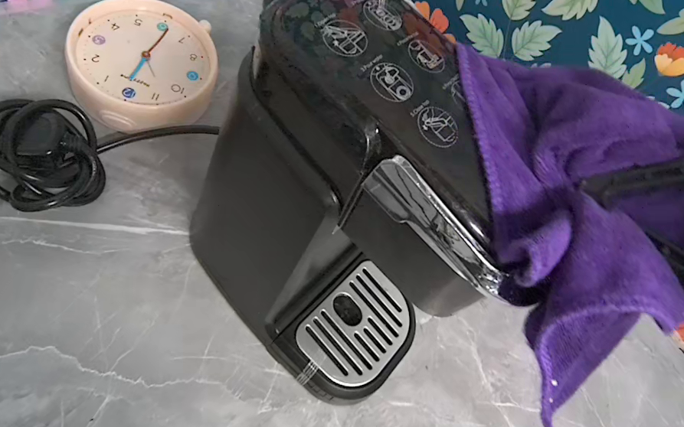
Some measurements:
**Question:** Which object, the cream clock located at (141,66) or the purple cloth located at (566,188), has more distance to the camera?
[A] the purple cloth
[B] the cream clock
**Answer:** B

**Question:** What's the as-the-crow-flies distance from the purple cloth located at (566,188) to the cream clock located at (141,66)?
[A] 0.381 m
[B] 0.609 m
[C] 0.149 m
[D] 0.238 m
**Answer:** A

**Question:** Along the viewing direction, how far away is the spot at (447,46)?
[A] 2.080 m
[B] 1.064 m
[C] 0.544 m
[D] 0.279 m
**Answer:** D

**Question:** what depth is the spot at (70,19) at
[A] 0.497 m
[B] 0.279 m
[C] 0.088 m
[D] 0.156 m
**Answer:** A

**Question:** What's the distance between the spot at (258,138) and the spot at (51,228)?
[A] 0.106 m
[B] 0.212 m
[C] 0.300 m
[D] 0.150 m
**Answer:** B

